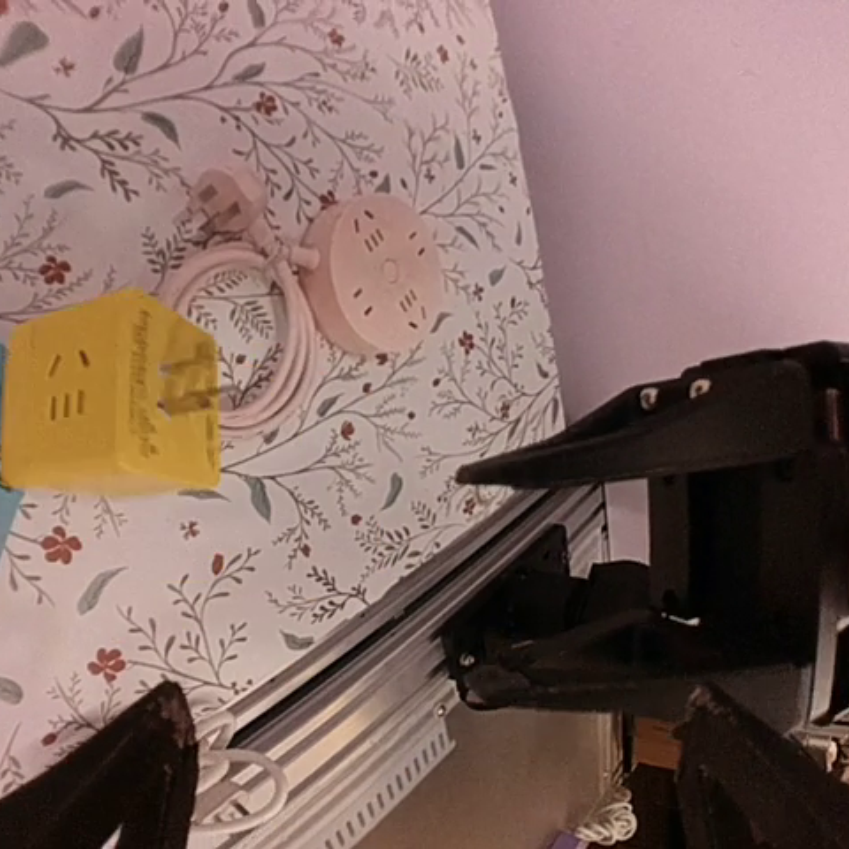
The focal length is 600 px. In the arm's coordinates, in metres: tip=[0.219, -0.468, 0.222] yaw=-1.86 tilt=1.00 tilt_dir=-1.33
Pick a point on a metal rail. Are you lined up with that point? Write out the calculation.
Metal rail: pixel (407, 673)
Where the gripper would land if lowered vertically: (40, 536)
Offset right in the picture ≈ 0.247 m
Offset up in the picture ≈ -0.134 m
Picture right, in the arm's axes = (cos(yaw), sin(yaw)) = (cos(-1.86), sin(-1.86)) = (-0.285, -0.958)
Picture up, in the arm's axes = (-sin(yaw), cos(yaw)) = (0.958, -0.285)
Move = offset right × picture right + offset up × picture up = 0.247 × (-0.285, -0.958) + (-0.134) × (0.958, -0.285) = (-0.199, -0.198) m
Goal = tip + move = (0.219, -0.468) + (-0.199, -0.198) = (0.020, -0.666) m
Distance to move = √((-0.199)² + (-0.198)²) = 0.281 m
Lined up (within 0.02 m)? 0.281 ≥ 0.02, so no
